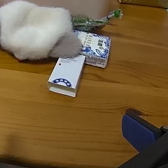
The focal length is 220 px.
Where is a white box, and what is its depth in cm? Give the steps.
Position in the image: (67, 76)
Endpoints: (53, 69), (79, 76)
Size in pixels = sqrt((79 - 53)^2 + (76 - 69)^2) = 27 px
True size ≈ 3.1 cm
Distance = focal length * true size / size in pixels = 220 * 3.1 / 27 = 25.3 cm
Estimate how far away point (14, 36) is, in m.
0.260
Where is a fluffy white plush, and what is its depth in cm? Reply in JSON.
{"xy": [35, 30], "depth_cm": 26.5}
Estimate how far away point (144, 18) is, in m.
0.410
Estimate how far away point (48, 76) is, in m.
0.265
